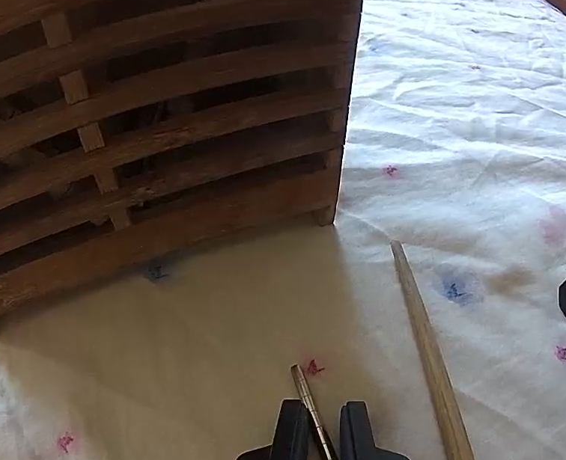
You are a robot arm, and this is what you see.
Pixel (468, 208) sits 6.9 in from the camera.
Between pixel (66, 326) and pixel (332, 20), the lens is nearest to pixel (332, 20).
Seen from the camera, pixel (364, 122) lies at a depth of 8.3 in.
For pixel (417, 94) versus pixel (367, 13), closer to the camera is pixel (417, 94).
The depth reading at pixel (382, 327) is 5.5 in.
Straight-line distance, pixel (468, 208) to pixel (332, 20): 3.9 in.
